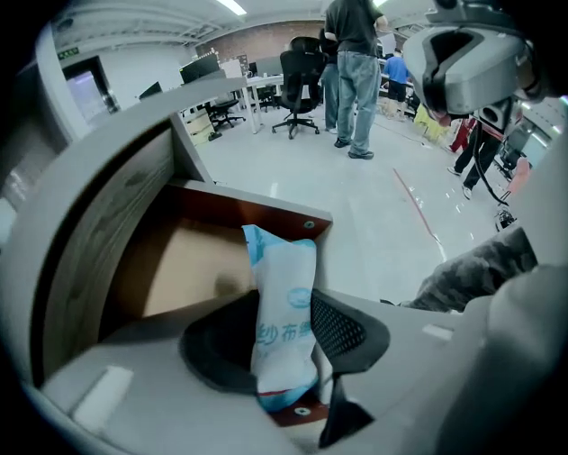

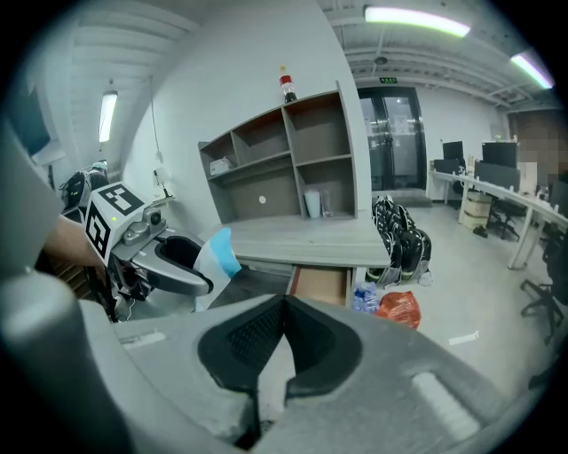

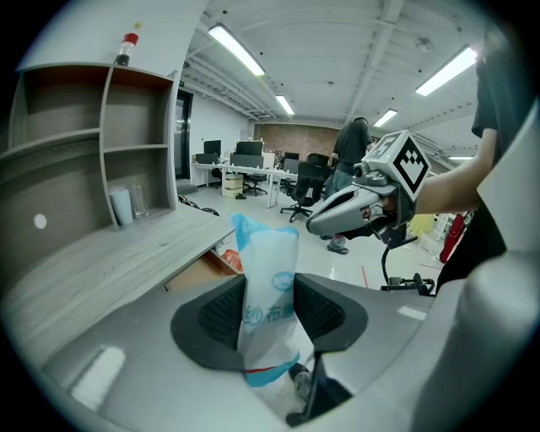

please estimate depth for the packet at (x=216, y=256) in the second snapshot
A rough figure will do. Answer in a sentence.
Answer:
The image puts the packet at (x=216, y=256) in the second snapshot at a depth of 14 cm.
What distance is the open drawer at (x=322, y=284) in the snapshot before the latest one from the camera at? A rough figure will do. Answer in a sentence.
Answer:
Along the camera's viewing axis, the open drawer at (x=322, y=284) in the snapshot before the latest one is 44 cm out.
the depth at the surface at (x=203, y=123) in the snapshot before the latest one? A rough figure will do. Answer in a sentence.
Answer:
The depth of the surface at (x=203, y=123) in the snapshot before the latest one is 76 cm.
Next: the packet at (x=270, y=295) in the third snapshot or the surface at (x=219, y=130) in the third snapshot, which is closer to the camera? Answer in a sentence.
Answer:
In the depth comparison of the packet at (x=270, y=295) in the third snapshot and the surface at (x=219, y=130) in the third snapshot, the closer one is the packet at (x=270, y=295) in the third snapshot.
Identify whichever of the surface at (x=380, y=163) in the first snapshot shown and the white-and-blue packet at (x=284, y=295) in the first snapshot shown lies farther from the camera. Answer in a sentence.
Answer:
Comparing the white-and-blue packet at (x=284, y=295) in the first snapshot shown and the surface at (x=380, y=163) in the first snapshot shown, the more distant object is the surface at (x=380, y=163) in the first snapshot shown.
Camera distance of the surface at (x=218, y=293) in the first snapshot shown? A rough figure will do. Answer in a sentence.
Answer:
The z-distance from the camera to the surface at (x=218, y=293) in the first snapshot shown is 12 cm.
